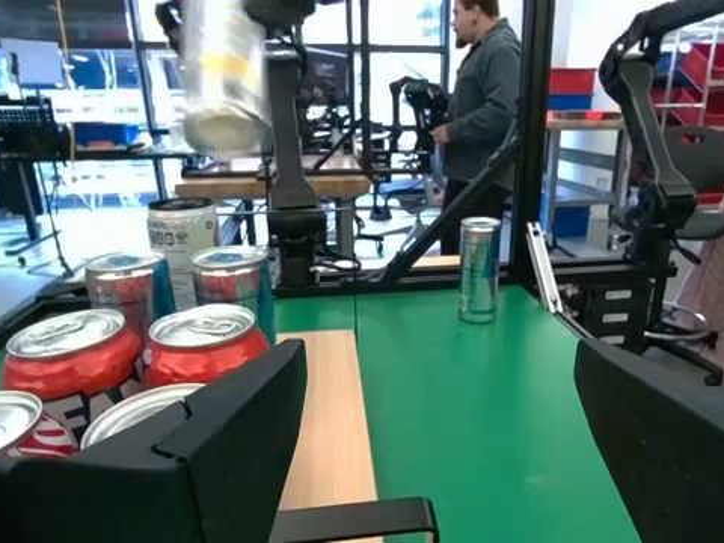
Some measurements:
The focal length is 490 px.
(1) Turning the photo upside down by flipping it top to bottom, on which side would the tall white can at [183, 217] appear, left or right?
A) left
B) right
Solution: A
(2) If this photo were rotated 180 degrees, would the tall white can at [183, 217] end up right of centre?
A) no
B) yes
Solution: B
